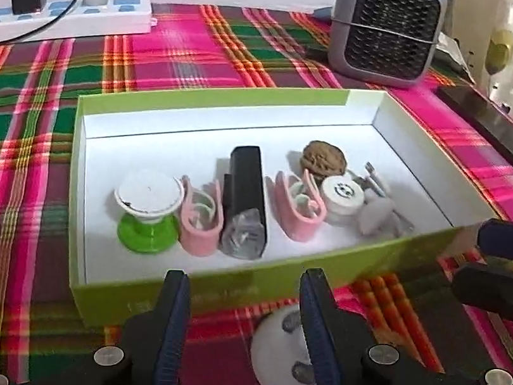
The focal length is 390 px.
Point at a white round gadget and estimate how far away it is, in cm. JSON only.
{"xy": [280, 355], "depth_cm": 15.0}
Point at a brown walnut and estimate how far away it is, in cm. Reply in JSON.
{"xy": [323, 156], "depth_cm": 24.2}
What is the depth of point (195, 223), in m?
0.202
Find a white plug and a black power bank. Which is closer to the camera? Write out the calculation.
White plug: pixel (341, 197), depth ~ 22.6 cm
Black power bank: pixel (244, 197), depth ~ 20.2 cm
Compare the depths: 20.2 < 22.6
Closer to the camera: black power bank
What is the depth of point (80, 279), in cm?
15.3
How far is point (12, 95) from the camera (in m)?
0.292
